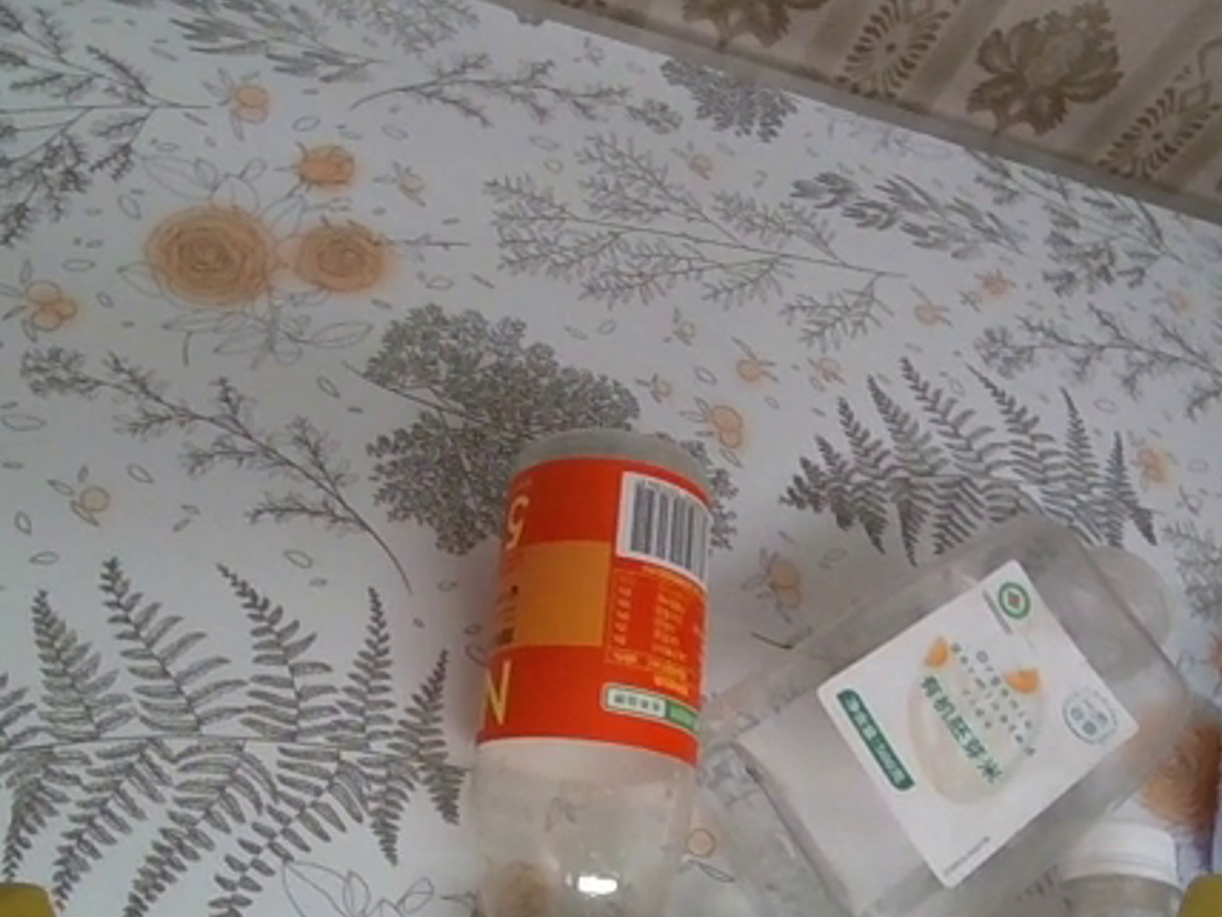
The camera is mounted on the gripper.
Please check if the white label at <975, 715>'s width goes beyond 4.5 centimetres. yep
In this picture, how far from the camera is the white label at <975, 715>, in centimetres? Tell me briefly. From the viewpoint of this photo, the white label at <975, 715> is 30.7 centimetres away.
